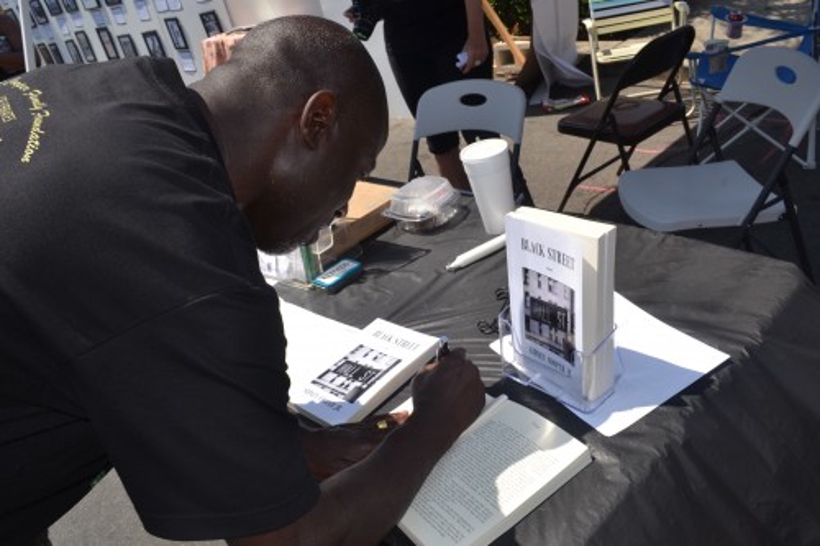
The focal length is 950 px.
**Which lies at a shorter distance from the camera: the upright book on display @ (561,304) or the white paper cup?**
the upright book on display

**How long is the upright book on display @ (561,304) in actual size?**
approximately 0.203 m

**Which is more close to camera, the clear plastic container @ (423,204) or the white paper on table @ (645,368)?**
the white paper on table

